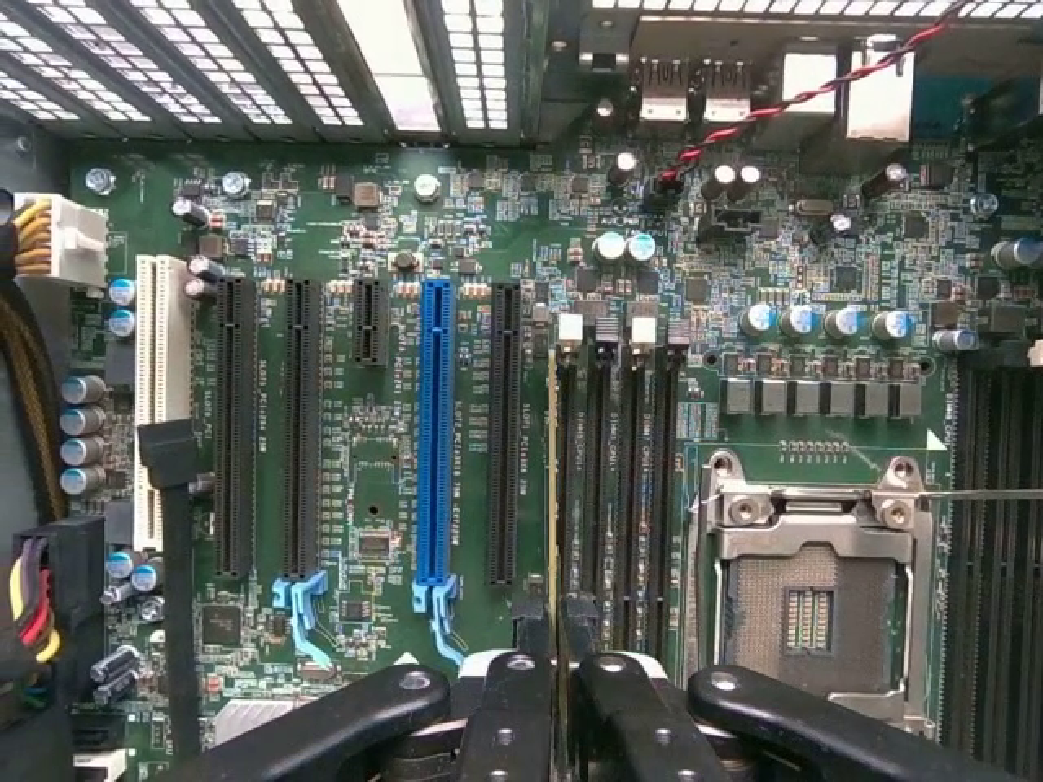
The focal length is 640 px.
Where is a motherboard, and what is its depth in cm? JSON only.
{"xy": [486, 383], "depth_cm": 19.7}
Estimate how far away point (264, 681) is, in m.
0.20
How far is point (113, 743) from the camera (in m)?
0.20
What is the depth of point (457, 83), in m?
0.16
